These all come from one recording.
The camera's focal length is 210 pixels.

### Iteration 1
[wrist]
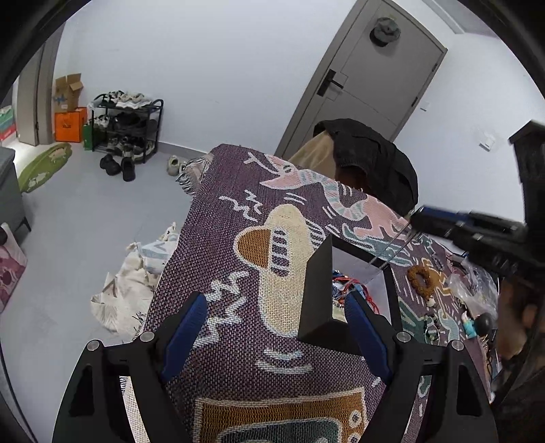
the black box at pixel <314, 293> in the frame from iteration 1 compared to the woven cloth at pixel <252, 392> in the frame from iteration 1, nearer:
the woven cloth
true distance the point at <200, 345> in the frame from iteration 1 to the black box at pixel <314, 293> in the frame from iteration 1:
0.127 m

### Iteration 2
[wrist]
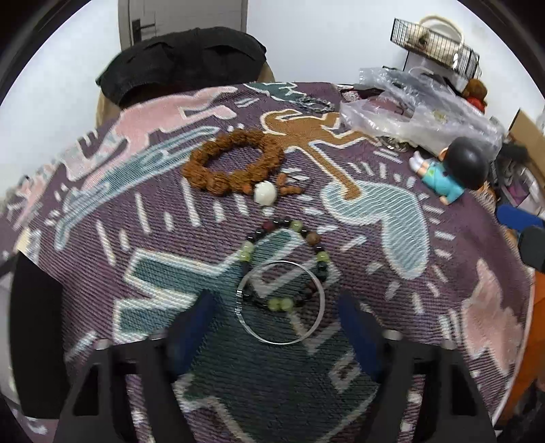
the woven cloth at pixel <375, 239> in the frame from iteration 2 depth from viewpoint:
0.154 m
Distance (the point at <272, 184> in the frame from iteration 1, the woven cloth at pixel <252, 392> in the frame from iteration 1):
0.333 m
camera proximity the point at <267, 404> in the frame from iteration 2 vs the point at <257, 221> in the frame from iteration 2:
the point at <267, 404> in the frame from iteration 2
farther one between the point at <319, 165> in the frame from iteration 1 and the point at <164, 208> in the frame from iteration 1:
the point at <164, 208> in the frame from iteration 1
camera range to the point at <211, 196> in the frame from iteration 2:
0.168 m
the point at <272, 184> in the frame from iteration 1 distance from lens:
0.383 m
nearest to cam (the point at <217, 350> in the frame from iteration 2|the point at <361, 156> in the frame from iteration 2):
the point at <217, 350> in the frame from iteration 2
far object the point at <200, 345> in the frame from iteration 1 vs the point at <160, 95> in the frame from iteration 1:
the point at <160, 95> in the frame from iteration 1
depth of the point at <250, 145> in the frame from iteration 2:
0.208 m
